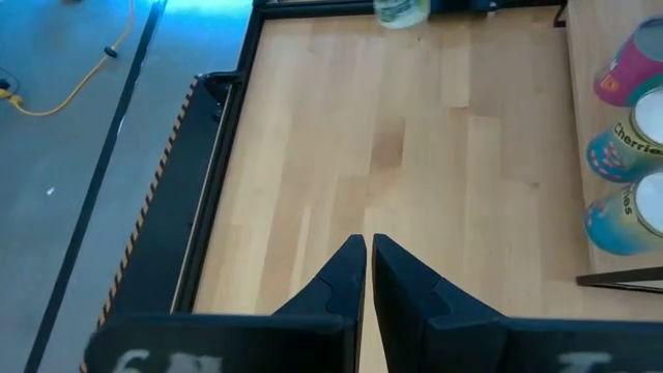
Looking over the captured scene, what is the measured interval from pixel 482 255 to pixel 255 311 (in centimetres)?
32.6

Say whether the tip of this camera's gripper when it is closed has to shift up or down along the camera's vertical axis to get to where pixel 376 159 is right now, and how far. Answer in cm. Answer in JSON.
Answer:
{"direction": "up", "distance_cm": 6.6}

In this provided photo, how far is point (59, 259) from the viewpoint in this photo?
1.602 metres

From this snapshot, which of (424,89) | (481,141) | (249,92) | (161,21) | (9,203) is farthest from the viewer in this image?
(161,21)

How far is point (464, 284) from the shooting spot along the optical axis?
437mm

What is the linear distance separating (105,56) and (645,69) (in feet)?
8.166

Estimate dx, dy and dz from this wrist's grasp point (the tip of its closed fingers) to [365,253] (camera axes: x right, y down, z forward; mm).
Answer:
(-2, -2, -19)

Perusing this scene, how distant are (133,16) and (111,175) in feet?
3.611

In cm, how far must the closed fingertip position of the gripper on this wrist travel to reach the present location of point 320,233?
39.5

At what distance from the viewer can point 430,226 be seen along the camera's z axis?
0.471m

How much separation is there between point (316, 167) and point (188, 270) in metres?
0.254

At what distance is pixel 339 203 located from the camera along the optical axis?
51.0 cm

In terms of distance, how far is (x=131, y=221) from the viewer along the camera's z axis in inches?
62.55

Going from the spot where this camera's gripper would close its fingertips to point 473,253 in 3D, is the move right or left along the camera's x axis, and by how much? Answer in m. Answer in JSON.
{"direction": "right", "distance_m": 0.177}

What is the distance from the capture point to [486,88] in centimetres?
52.0

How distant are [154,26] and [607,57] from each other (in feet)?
7.523

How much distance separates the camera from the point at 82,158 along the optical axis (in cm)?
178.4

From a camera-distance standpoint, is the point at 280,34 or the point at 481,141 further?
the point at 280,34

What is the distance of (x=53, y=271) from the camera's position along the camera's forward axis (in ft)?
5.199

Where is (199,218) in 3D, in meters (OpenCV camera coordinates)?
(-0.215, 0.045, 0.532)

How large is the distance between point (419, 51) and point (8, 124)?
2.520 m

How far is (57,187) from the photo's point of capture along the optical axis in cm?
175.5

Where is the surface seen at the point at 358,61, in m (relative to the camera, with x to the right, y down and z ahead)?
(0.044, -0.225, 0.586)

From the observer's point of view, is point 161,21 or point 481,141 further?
point 161,21

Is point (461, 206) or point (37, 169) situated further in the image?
point (37, 169)

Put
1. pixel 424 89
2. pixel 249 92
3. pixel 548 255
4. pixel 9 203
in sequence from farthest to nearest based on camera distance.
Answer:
pixel 9 203 > pixel 249 92 > pixel 424 89 > pixel 548 255

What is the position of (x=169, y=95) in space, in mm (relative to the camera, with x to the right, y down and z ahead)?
(-895, -509, 1806)
